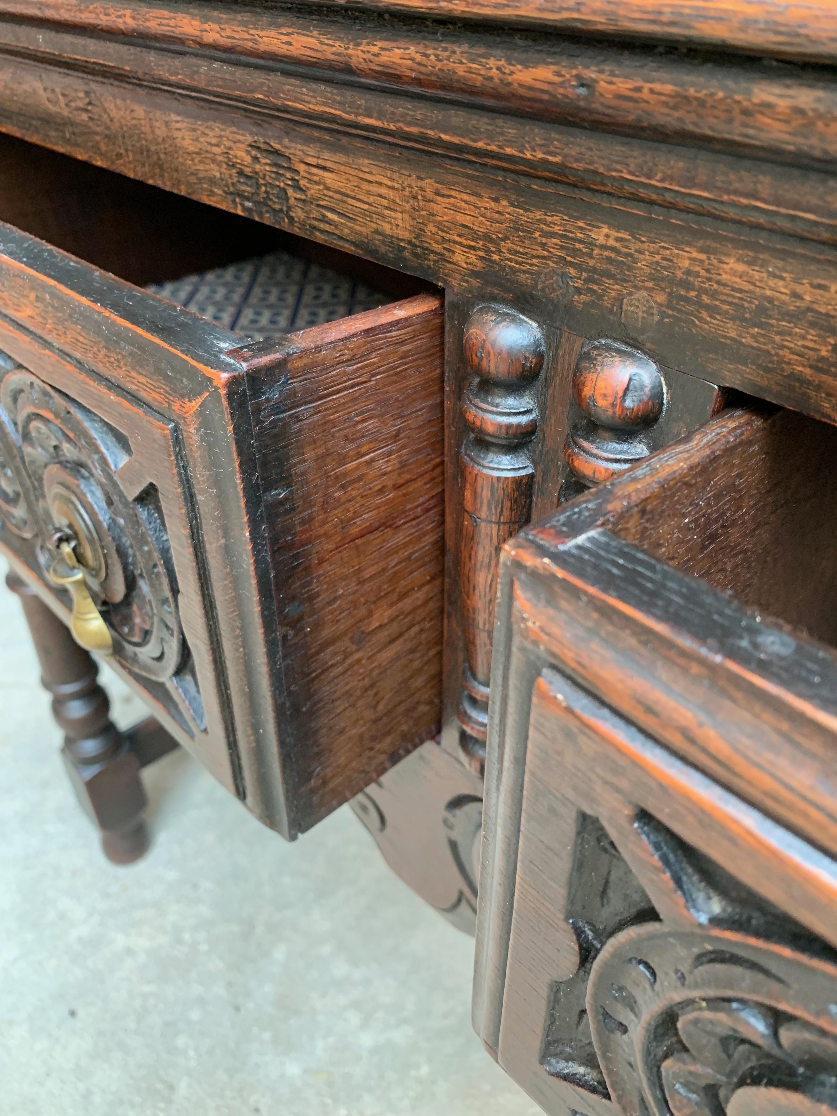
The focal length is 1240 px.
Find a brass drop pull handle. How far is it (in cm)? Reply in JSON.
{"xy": [82, 604], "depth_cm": 39.8}
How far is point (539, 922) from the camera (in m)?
0.270
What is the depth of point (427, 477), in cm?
36.1
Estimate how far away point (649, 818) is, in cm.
24.0
